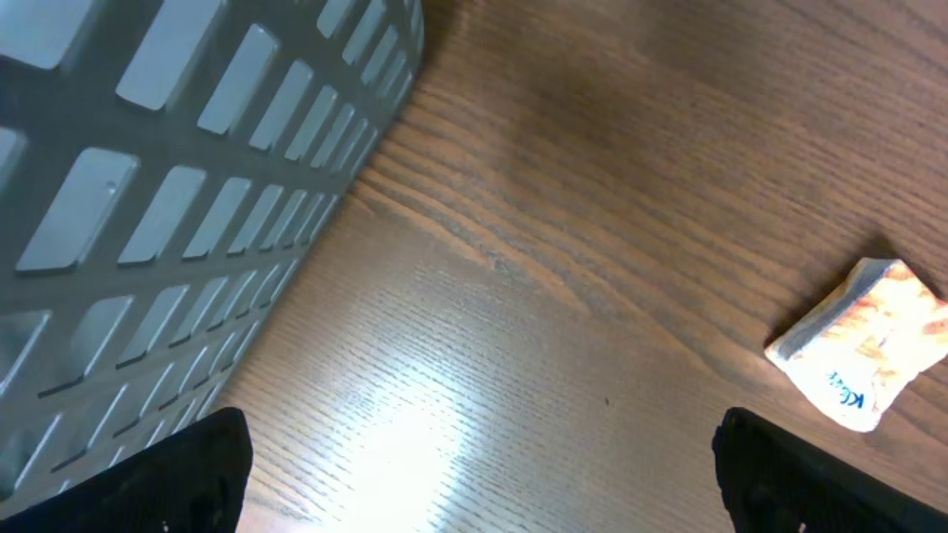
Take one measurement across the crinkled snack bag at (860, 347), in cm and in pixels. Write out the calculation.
True size ≈ 7.6 cm
Edge pixels: (809, 399), (923, 284)
Apparent size = √((923 - 809)² + (399 - 284)²) = 162 px
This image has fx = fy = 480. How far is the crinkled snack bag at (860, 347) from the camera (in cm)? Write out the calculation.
Distance from the camera = focal length × true size / apparent size = 480 × 7.6 / 162 = 22.5 cm
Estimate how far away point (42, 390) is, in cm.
12.2
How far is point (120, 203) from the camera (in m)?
0.109
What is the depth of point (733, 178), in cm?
26.2
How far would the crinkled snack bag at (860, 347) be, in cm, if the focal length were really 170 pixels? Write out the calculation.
Distance from the camera = focal length × true size / apparent size = 170 × 7.6 / 162 = 8.0 cm
